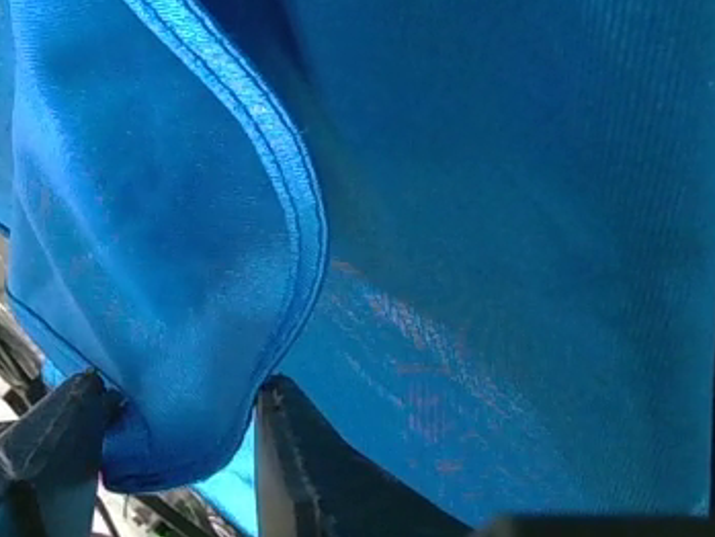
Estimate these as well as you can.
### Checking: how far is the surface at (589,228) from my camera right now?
10.4 cm

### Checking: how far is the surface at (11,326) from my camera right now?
52.0 cm

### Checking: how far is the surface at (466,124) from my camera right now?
10.5 cm

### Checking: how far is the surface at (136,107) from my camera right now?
12.4 cm

